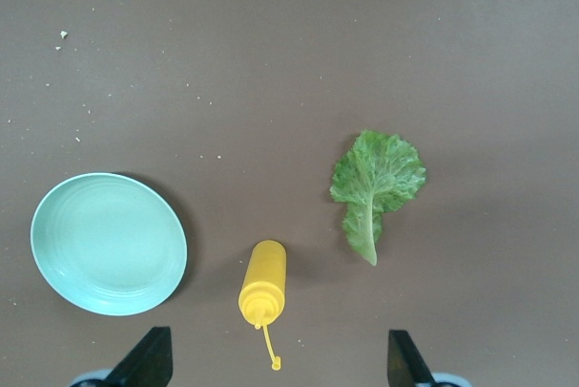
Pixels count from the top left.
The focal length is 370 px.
Which horizontal direction does the mint-green plate @ x=109, y=242 take toward the lettuce leaf in this image, right or left?
Answer:
right
Looking at the image, are the gripper's fingertips to the left or to the right of the mustard bottle?
Answer:
right
With respect to the lettuce leaf, does the mint-green plate @ x=109, y=242 appear down or up in the frame?
Answer:
down
vertically in the picture, does the mustard bottle go down or up to reach the lettuce leaf?
Answer:
up
After the gripper moves 0.54 metres in its pointing direction, are the fingertips beyond the point level with the lettuce leaf? Yes or no?
Answer:
yes
